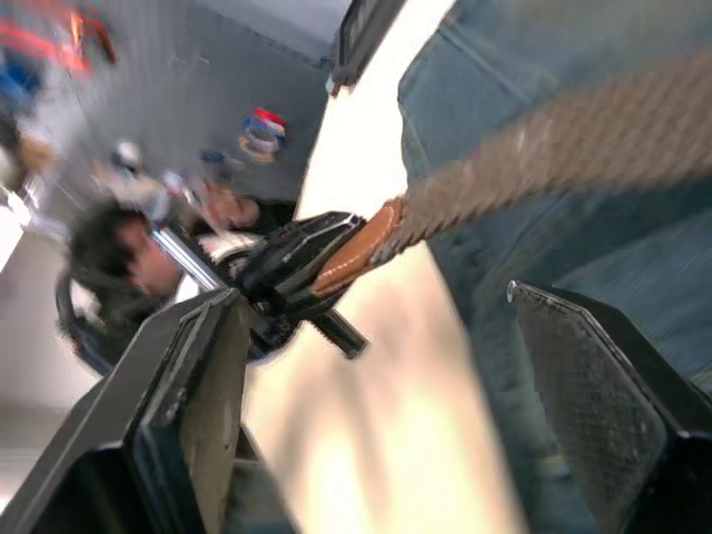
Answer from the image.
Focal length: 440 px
**Estimate the camera's range to the spot at pixel column 605, row 450.
[a] 6.7 cm
[b] 2.1 cm
[c] 3.8 cm
[d] 1.2 cm**
a

**Estimate how far from the lens the spot at pixel column 567, row 389 is.
[a] 4.1 cm
[b] 7.9 cm**
b

**Tell me the distance from the viewpoint to the spot at pixel column 361, row 68.
[a] 38.3 cm
[b] 61.4 cm**
b

**what is distance of the spot at pixel column 695, row 112 to the camera
[a] 10.5 cm
[b] 21.6 cm**
a

